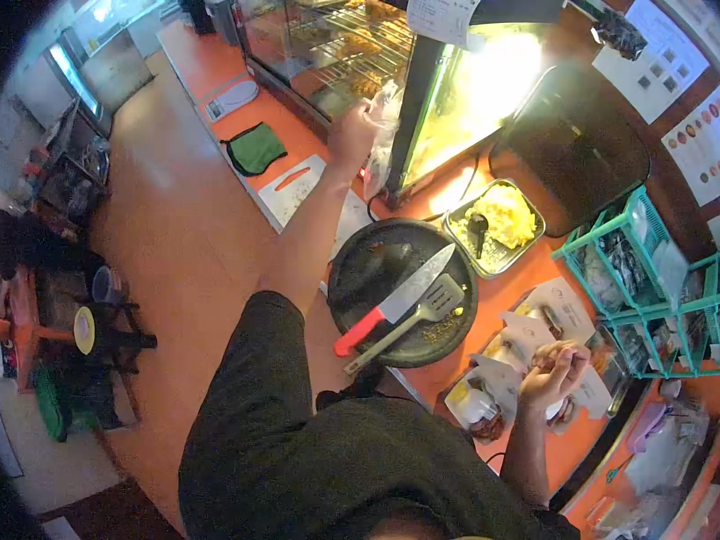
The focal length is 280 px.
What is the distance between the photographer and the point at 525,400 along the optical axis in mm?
303

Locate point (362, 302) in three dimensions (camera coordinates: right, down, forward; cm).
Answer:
(0.5, 7.0, 59.2)

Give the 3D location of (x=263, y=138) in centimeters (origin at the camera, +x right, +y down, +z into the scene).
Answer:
(-31.4, -41.8, 77.1)

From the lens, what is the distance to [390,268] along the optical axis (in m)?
0.601

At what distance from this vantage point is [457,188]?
80.2 centimetres

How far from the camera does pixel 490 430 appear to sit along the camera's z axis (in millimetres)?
537

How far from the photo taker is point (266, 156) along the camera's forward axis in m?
0.747

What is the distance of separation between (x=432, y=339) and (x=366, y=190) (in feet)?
1.178

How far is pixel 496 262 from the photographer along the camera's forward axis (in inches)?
26.85

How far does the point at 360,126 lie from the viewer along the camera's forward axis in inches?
14.92

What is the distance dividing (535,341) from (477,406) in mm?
206

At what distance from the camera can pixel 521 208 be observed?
70.6 centimetres

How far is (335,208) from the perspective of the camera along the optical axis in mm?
395

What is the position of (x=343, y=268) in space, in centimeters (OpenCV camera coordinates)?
(-3.7, -0.4, 61.0)
